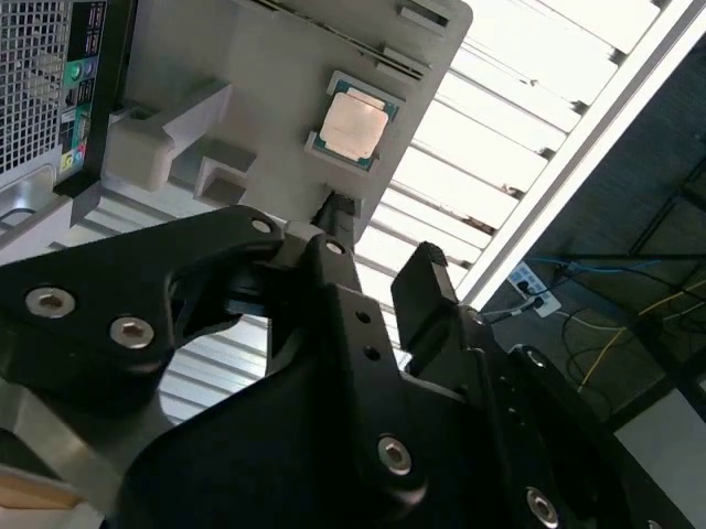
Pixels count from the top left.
Operator: Distance of the cpu seen at (353, 125) from the lens?
1. 21.0 inches
2. 34.5 inches
3. 12.8 inches
4. 7.7 inches
Robot: 3
Operator: Distance of the tray seen at (243, 77) from the lens?
1. 20.7 inches
2. 33.6 inches
3. 54.5 inches
4. 12.7 inches
Robot: 4
Operator: Distance of the spot at (206, 141) from the lens?
1. 7.9 inches
2. 24.1 inches
3. 13.8 inches
4. 41.9 inches
Robot: 3
Operator: Distance of the spot at (333, 273) from the lens?
1. 8.4 inches
2. 1.1 inches
3. 4.2 inches
4. 2.1 inches
Robot: 3
